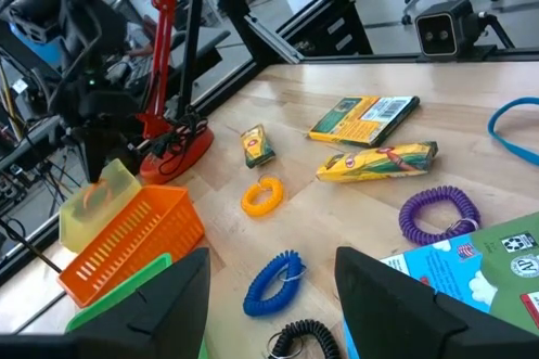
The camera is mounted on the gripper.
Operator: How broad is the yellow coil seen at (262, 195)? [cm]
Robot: 5.1 centimetres wide.
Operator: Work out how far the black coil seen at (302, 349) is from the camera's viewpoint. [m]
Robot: Its depth is about 0.226 metres.
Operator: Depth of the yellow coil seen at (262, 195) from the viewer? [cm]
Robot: Close to 38.7 centimetres.
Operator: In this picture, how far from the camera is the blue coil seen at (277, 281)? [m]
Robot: I'd estimate 0.282 metres.
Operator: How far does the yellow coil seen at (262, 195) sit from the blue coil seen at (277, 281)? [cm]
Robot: My estimate is 12.6 centimetres.
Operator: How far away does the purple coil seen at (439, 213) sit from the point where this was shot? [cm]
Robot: The depth is 24.3 centimetres.
